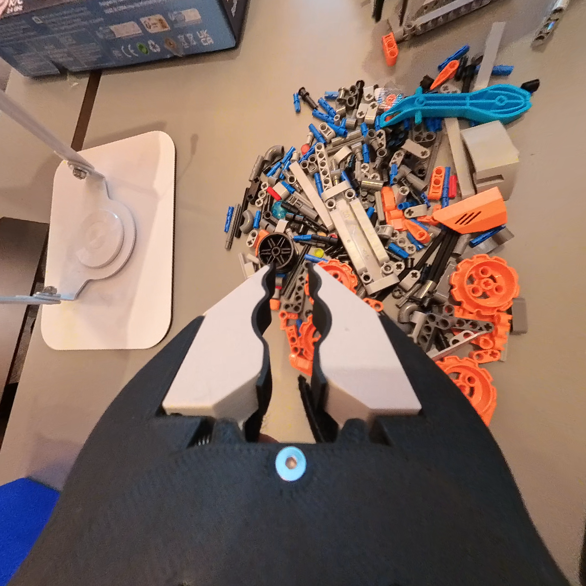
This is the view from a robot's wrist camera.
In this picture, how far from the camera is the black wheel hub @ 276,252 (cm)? The distance between the lens and the black wheel hub @ 276,252 is 19.9 centimetres.
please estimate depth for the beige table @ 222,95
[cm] The depth of the beige table @ 222,95 is 24.8 centimetres.
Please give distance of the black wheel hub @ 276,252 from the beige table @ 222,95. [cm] The beige table @ 222,95 lies at a distance from the black wheel hub @ 276,252 of about 18.3 centimetres.
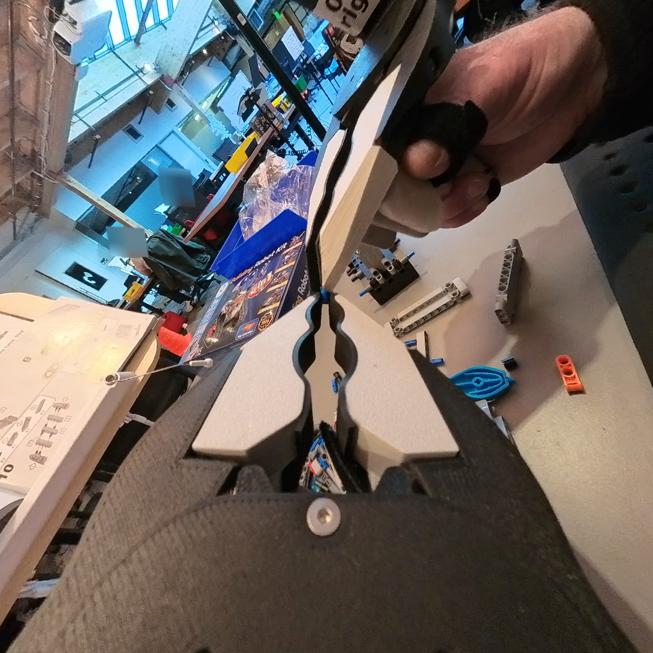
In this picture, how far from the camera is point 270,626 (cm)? The distance between the lens and point 270,626 is 3.8 centimetres.
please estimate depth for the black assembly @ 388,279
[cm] The depth of the black assembly @ 388,279 is 31.3 centimetres.
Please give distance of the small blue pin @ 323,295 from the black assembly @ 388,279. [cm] The black assembly @ 388,279 lies at a distance from the small blue pin @ 323,295 of about 19.7 centimetres.
